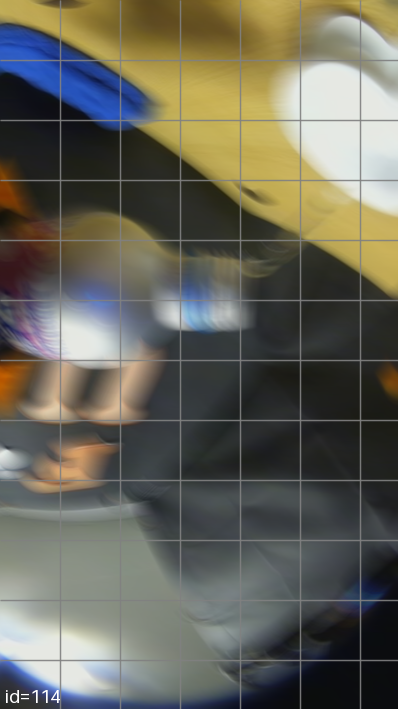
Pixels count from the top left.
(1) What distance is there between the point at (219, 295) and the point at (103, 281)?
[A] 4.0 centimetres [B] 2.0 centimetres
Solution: [A] 4.0 centimetres
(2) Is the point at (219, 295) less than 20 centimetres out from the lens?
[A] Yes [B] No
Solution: [A] Yes
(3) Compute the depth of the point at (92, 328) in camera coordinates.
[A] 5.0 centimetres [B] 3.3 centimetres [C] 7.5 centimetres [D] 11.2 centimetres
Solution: [C] 7.5 centimetres
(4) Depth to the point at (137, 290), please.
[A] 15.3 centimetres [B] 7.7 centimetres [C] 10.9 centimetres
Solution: [B] 7.7 centimetres
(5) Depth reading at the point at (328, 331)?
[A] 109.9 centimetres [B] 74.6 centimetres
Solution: [B] 74.6 centimetres
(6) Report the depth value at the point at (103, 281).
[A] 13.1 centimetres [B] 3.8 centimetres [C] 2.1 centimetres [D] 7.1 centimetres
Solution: [D] 7.1 centimetres
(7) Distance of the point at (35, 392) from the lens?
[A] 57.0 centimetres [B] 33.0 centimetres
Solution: [A] 57.0 centimetres
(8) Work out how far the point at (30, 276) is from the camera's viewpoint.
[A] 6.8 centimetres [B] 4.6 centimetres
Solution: [A] 6.8 centimetres
